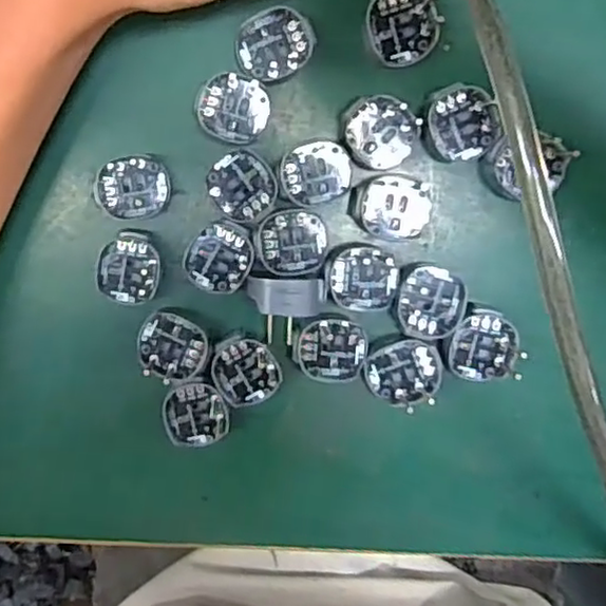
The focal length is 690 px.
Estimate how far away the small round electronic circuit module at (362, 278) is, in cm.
26.3
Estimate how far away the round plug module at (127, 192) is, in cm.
26.8
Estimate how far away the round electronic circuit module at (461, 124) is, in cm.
26.0
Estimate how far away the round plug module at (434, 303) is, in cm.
26.7
